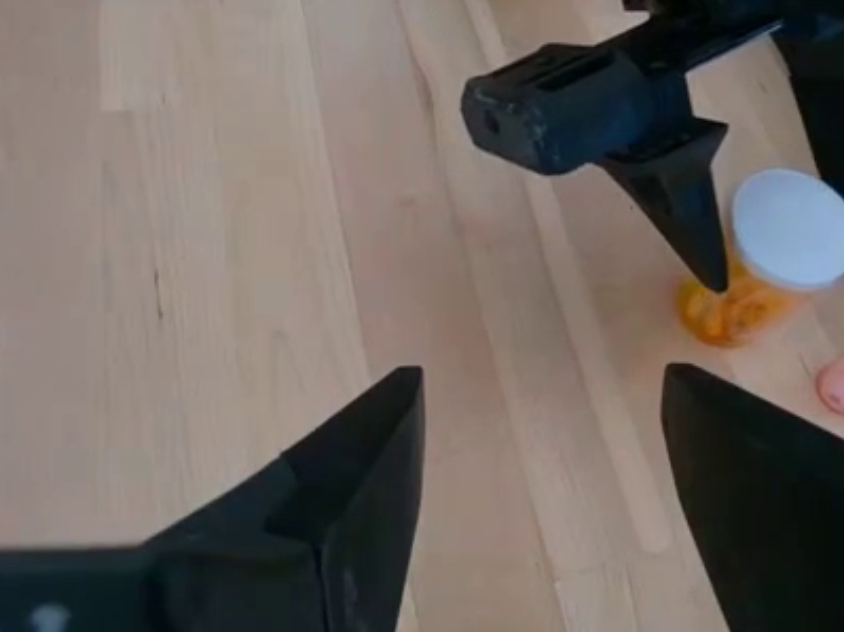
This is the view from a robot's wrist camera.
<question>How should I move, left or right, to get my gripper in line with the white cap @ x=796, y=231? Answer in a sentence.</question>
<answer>I'd say right.</answer>
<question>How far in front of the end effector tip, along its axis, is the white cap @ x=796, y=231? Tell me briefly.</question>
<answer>Something like 125 millimetres.</answer>
